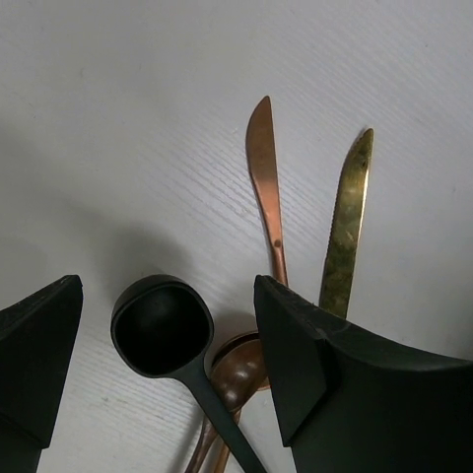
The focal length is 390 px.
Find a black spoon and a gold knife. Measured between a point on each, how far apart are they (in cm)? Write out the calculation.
Black spoon: pixel (163, 329), depth ≈ 18.5 cm
Gold knife: pixel (353, 179), depth ≈ 20.7 cm
Offset across the image ≈ 12.7 cm
Depth offset = 20.7 − 18.5 = 2.2 cm
Distance = √(offset across the image² + depth offset²) = √(12.7² + 2.2²) = 12.9 cm
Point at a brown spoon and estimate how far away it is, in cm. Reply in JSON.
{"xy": [237, 374], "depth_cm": 19.3}
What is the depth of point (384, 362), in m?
0.065
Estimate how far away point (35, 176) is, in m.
0.180
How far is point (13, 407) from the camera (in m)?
0.090
